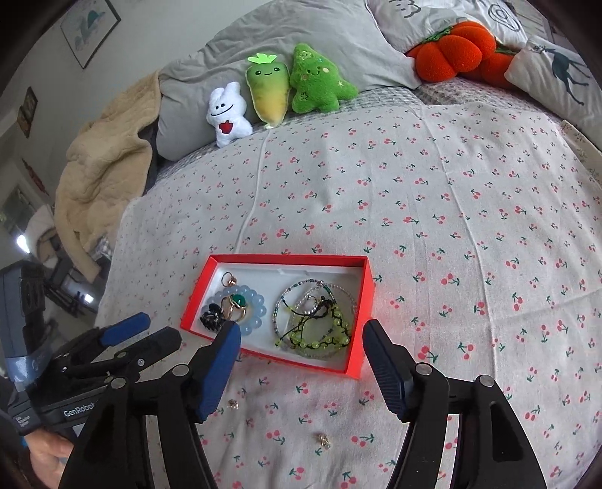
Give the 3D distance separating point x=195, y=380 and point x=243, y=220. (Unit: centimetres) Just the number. 30.1
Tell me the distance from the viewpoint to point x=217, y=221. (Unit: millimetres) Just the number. 373
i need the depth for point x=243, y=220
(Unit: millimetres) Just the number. 344
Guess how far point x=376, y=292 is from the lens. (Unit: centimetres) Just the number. 21.6
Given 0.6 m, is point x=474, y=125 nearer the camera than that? Yes
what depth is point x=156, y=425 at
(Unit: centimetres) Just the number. 19.9
